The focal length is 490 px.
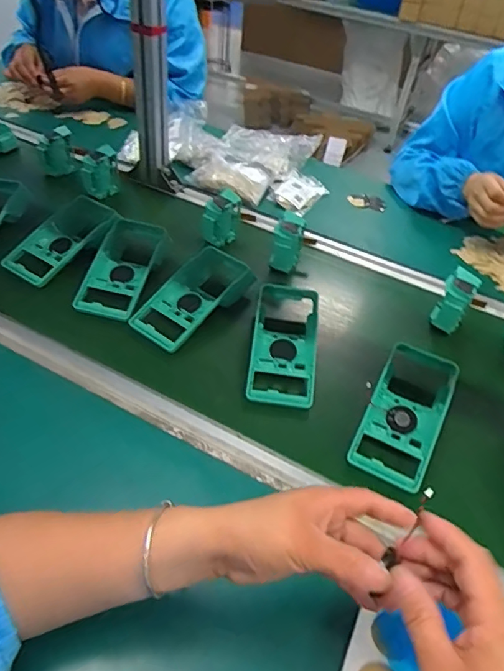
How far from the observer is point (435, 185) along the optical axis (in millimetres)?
943

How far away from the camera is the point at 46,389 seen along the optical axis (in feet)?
1.866

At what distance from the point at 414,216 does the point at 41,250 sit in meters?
0.703

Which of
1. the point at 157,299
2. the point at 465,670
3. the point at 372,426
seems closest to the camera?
the point at 465,670

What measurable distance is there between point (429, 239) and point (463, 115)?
25.2 centimetres

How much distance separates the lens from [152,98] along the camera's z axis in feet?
2.741

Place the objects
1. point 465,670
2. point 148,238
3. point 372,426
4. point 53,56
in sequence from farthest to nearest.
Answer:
point 53,56
point 148,238
point 372,426
point 465,670

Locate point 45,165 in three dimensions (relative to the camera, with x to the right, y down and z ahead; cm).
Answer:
(-40.2, -33.2, 95.2)

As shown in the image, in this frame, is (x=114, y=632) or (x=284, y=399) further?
(x=284, y=399)

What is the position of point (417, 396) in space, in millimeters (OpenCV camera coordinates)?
(208, 77, 614)

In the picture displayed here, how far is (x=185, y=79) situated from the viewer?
1.151 meters

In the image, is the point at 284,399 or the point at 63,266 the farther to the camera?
the point at 63,266

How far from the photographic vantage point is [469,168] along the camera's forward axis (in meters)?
0.909

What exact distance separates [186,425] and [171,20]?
3.306ft

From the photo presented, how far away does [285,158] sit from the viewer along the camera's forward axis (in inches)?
39.05

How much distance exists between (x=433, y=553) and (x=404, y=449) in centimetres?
22.9

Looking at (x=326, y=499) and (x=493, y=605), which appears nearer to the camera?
(x=493, y=605)

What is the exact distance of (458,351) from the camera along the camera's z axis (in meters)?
0.702

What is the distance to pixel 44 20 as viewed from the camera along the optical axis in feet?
3.795

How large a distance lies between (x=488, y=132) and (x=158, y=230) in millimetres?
644

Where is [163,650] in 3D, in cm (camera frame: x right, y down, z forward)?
(-7.6, 27.1, 42.0)

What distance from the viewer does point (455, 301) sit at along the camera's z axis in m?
0.680

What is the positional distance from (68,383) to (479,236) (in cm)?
79.3
